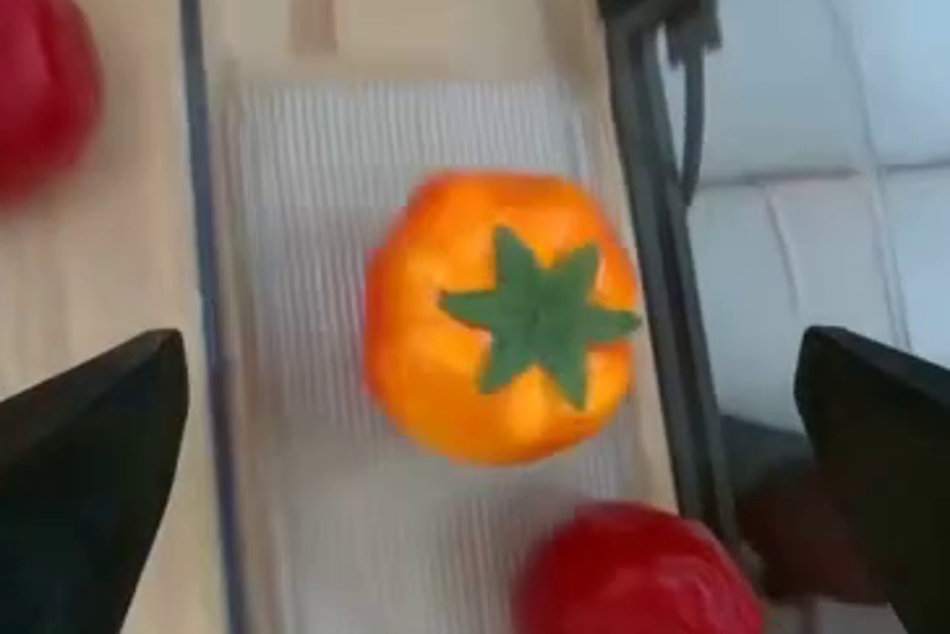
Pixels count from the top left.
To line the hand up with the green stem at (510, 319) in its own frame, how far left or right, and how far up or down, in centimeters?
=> It's 1.2cm right and 3.6cm down.
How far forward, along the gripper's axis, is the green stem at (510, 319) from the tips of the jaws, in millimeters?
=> The green stem at (510, 319): 88mm.
